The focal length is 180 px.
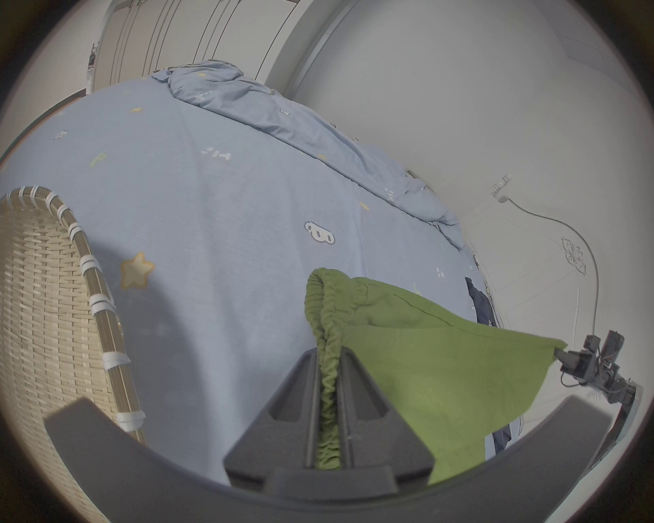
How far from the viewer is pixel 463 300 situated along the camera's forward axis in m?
0.467

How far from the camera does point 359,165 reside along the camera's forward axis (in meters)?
0.488

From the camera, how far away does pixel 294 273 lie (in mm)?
203

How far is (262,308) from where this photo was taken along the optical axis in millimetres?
162

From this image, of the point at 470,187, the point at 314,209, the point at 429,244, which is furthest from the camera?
the point at 470,187

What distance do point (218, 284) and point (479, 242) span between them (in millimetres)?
1400

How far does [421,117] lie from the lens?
3.393 ft

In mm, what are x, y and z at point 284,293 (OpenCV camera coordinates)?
(-46, 34, 183)

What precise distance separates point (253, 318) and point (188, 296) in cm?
6.2

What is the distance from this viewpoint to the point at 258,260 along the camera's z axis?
18.7cm

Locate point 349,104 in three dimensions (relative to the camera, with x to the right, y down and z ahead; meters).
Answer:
(0.168, -1.159, 1.026)

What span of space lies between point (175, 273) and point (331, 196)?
0.984ft

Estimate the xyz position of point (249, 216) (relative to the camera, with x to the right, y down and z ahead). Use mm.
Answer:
(-99, -57, 212)

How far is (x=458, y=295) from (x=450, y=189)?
4.416 feet

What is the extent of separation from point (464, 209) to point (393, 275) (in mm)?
1302

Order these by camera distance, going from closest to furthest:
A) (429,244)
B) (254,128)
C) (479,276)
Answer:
(254,128), (429,244), (479,276)

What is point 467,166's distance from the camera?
120.0 cm

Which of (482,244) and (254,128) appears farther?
(482,244)

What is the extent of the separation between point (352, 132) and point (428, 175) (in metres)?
0.810

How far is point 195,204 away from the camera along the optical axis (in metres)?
0.177

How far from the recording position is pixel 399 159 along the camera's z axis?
52.22 inches

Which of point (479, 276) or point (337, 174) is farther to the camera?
point (479, 276)

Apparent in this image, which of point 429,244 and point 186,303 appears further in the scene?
point 429,244
